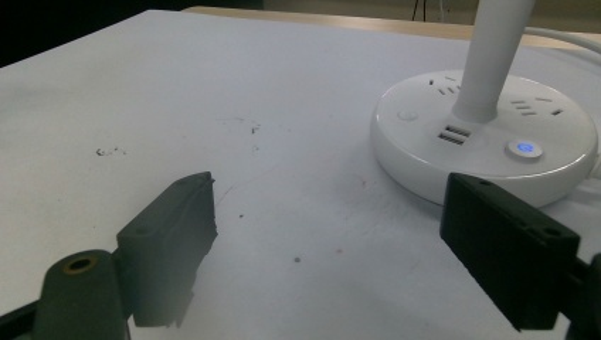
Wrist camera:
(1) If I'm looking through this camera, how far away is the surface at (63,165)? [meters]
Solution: 0.247 meters
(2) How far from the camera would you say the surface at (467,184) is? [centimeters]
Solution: 8.4 centimeters
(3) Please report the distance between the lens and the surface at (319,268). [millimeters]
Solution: 152 millimeters
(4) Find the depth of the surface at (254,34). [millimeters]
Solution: 416 millimeters
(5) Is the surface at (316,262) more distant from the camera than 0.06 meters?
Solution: yes
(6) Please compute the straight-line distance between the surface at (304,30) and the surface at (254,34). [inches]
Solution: 2.7 inches
